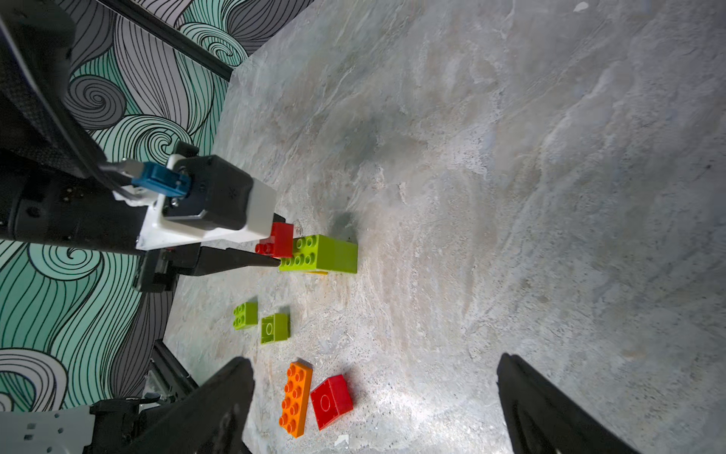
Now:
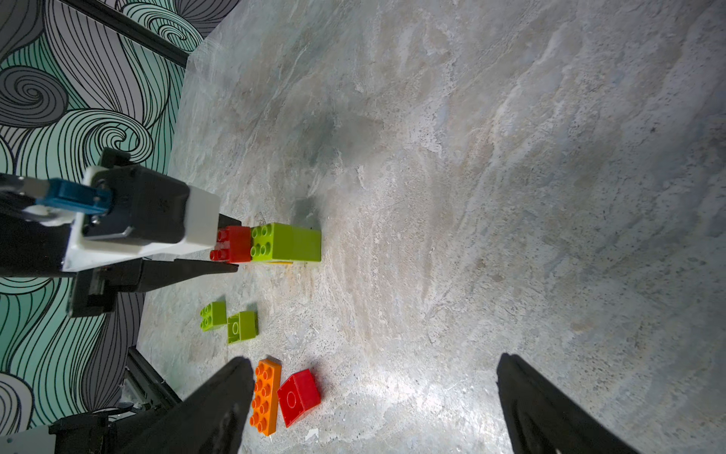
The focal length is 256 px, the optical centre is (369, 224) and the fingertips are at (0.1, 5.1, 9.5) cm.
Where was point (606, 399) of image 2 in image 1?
[659, 428]
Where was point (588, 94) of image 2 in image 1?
[640, 129]
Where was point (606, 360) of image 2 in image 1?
[659, 389]
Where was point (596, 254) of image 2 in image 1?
[649, 282]
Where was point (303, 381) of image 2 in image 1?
[336, 386]
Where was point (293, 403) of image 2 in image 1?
[327, 407]
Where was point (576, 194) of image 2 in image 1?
[627, 223]
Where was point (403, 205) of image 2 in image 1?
[445, 222]
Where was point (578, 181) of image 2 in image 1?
[629, 211]
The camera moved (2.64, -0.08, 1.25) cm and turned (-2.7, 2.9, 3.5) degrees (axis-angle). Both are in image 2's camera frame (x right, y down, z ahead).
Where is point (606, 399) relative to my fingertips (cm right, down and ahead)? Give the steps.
In image 1: (659, 428)
Lens distortion: small
With the camera's turn undone = (659, 428) rotated by (2.7, -2.9, -3.5) degrees = (633, 383)
Disparity in x = 633 − 606 = 27 px
Pixels from centre = 633 − 369 = 264 px
Depth = (focal length × move right − pixels from centre × move ahead) / disparity = (256 × 2.64 − 264 × 1.25) / 27 = (675.84 − 330) / 27 = 345.84 / 27 = 12.8 cm
Right of the camera ≈ 11.9 cm
Down from the camera ≈ 8.2 cm
Offset = (right, down, depth) − fingertips = (11.9, 8.2, 12.8) − (0.1, 5.1, 9.5) = (11.8, 3.1, 3.3) cm
Between the fingers? no
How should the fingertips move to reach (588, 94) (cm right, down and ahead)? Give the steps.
In image 1: (640, 129)
Lens distortion: small
With the camera's turn undone = (640, 129) rotated by (2.7, -2.9, -3.5) degrees = (612, 105)
Disparity in x = 612 − 588 = 24 px
Pixels from centre = 612 − 369 = 243 px
Depth = (focal length × move right − pixels from centre × move ahead) / disparity = (256 × 2.64 − 243 × 1.25) / 24 = (675.84 − 303.75) / 24 = 372.09 / 24 = 15.5 cm
Right of the camera ≈ 13.3 cm
Down from the camera ≈ -7.4 cm
Offset = (right, down, depth) − fingertips = (13.3, -7.4, 15.5) − (0.1, 5.1, 9.5) = (13.2, -12.5, 6.0) cm
Between the fingers? no
